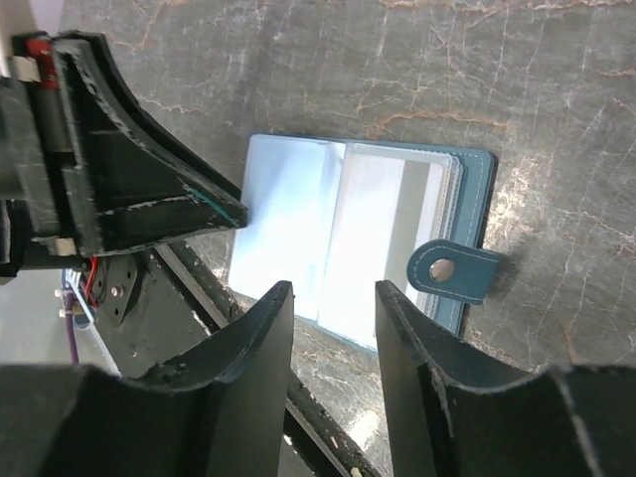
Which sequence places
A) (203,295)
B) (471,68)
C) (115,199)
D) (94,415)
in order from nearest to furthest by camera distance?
(94,415) → (471,68) → (115,199) → (203,295)

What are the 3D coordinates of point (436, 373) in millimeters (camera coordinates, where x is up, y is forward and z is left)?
(-22, 69, -20)

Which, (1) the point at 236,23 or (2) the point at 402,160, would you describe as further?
(1) the point at 236,23

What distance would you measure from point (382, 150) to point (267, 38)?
126 millimetres

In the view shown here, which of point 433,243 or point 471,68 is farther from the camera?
point 471,68

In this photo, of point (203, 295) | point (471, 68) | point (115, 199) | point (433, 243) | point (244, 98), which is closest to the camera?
point (433, 243)

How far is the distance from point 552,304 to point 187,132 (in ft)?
0.903

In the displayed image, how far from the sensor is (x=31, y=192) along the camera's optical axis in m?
0.200

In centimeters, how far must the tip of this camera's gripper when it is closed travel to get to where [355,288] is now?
6.4

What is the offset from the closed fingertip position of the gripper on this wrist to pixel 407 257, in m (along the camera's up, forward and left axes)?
(0.009, 0.045, -0.035)

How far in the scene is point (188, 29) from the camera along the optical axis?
0.331m

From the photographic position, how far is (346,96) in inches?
9.09

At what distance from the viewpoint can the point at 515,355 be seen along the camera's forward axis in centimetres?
17.2

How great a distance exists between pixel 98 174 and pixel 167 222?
42 millimetres

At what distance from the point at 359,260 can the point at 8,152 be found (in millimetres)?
168

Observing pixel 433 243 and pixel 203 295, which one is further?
pixel 203 295

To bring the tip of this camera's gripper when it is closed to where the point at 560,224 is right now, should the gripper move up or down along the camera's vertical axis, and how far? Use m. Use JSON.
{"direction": "up", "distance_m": 0.023}

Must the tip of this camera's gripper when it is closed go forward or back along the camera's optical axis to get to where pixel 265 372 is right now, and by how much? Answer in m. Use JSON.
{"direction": "back", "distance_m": 0.061}

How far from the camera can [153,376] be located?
0.231 feet

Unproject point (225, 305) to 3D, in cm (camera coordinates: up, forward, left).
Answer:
(-4.7, 30.3, 6.5)

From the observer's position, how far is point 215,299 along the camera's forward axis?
31.1cm

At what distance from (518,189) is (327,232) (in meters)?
0.094

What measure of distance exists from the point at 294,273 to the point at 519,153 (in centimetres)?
12.9

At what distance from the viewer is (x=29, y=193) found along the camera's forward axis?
20.0cm

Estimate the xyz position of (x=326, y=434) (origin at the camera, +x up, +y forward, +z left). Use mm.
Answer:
(-112, 244, -5)

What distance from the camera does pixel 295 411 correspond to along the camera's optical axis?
0.848 feet

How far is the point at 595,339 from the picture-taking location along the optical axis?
0.153 metres
